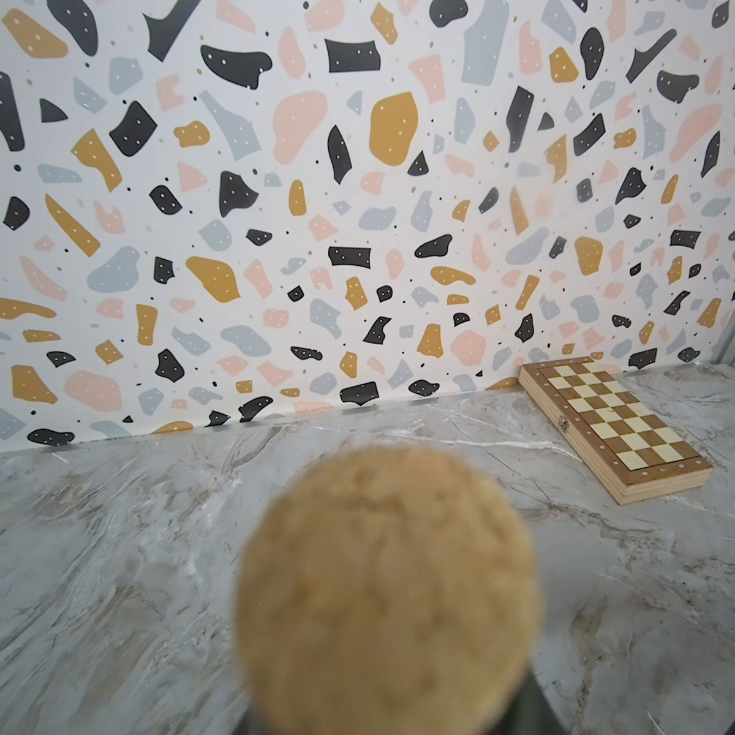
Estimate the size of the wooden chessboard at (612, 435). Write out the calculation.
Actual size ≈ 24.2 cm
Edge pixels: (534, 363), (673, 491)
Size in pixels = √((673 − 534)² + (491 − 363)²) = 189 px
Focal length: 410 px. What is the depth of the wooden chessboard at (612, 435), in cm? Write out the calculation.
Depth = focal length × actual size / size in pixels = 410 × 24.2 / 189 = 52.5 cm
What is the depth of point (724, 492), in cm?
49.5
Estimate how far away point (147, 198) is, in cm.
42.3
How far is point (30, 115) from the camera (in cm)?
36.7
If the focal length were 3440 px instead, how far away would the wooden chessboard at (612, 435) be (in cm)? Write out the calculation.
Depth = focal length × actual size / size in pixels = 3440 × 24.2 / 189 = 440.5 cm
